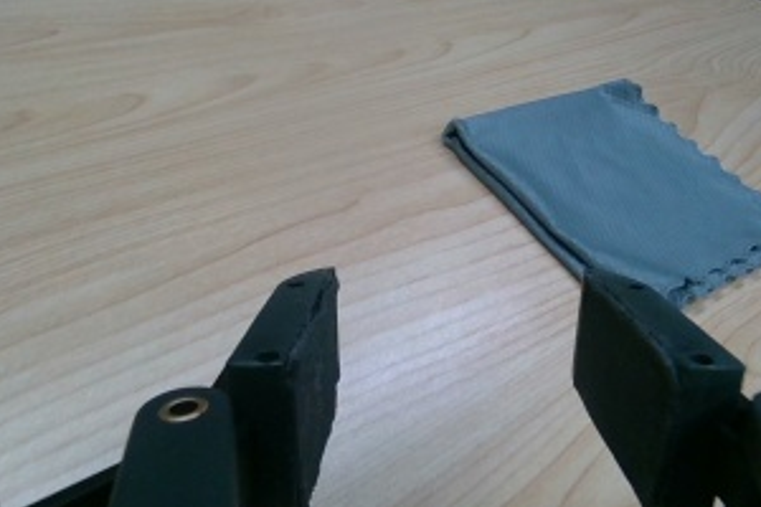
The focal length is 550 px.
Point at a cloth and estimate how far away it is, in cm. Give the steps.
Location: (630, 188)
Edges: (498, 109), (747, 275)
Apparent size = √((747 − 498)² + (275 − 109)²) = 299 px
Actual size ≈ 13.0 cm
Distance = focal length × actual size ÷ apparent size = 550 × 13.0 ÷ 299 = 23.9 cm
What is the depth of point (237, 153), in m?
0.217
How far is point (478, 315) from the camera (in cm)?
18.4
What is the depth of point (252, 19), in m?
0.292
